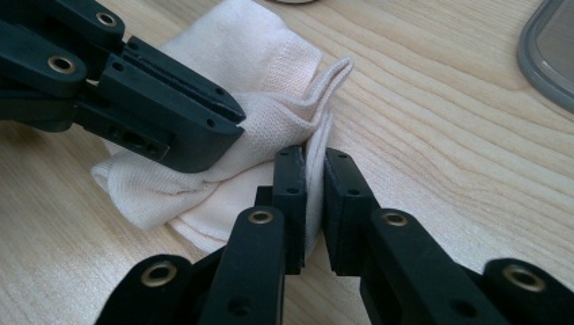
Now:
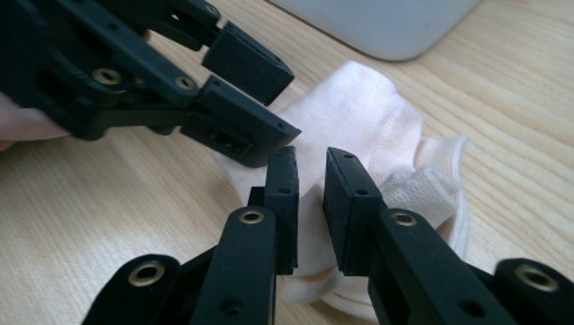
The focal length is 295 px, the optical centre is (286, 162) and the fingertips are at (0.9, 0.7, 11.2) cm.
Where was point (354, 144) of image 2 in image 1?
[235, 88]
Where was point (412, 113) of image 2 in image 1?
[304, 50]
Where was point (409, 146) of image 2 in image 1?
[300, 86]
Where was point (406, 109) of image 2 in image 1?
[296, 45]
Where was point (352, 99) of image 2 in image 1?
[234, 37]
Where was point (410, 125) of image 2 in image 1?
[302, 63]
